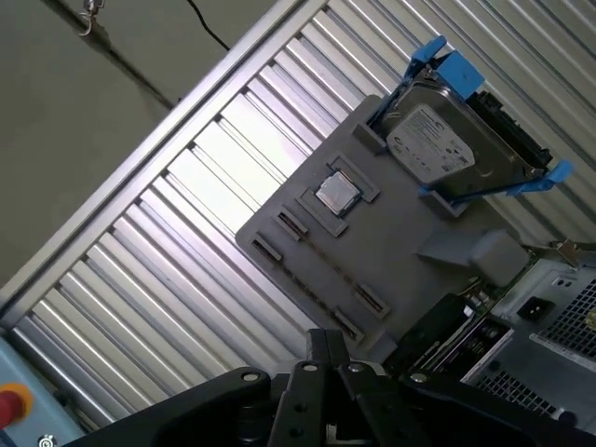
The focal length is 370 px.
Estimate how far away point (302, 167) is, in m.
0.369
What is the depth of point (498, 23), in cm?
37.9
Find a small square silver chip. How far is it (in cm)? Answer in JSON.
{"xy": [338, 193], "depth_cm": 35.8}
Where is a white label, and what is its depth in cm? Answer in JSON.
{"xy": [425, 144], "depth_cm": 29.4}
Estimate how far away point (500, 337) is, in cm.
32.9
